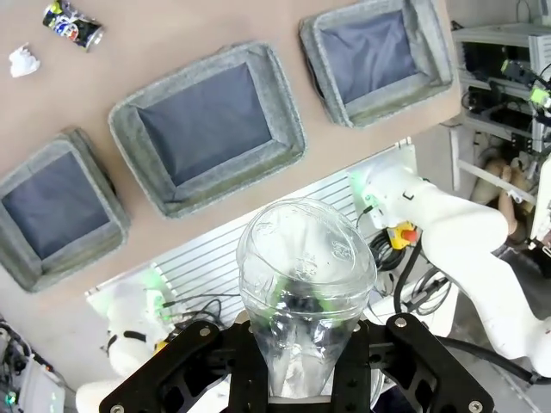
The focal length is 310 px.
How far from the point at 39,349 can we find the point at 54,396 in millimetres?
445

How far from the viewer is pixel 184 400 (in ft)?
0.303

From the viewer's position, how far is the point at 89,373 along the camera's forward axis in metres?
1.844

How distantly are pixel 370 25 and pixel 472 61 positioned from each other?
57.08 inches

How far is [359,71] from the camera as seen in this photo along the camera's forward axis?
0.577 m

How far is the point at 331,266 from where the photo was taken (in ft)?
0.368

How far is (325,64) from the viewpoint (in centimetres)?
48.8

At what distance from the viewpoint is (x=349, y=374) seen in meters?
0.089

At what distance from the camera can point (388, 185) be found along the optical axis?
817mm

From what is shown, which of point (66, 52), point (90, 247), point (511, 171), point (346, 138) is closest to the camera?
point (66, 52)

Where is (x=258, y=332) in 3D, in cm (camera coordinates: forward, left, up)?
(10.4, 0.7, -4.2)

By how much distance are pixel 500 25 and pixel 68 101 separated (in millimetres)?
2703

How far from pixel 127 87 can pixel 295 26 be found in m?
0.322

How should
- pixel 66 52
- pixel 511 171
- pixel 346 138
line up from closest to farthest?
1. pixel 66 52
2. pixel 346 138
3. pixel 511 171

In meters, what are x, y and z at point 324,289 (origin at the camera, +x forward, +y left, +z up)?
(0.106, -0.016, -0.027)

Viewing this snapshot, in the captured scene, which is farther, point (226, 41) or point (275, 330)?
point (226, 41)

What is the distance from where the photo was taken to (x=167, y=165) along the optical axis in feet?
1.785

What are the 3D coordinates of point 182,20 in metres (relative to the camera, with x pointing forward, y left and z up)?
(0.445, 0.163, 0.326)

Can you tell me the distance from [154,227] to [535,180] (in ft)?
10.020

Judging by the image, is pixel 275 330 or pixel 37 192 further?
pixel 37 192

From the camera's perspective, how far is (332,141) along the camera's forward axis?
63.8cm

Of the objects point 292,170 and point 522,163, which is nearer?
point 292,170

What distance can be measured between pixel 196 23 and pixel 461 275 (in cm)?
69.4
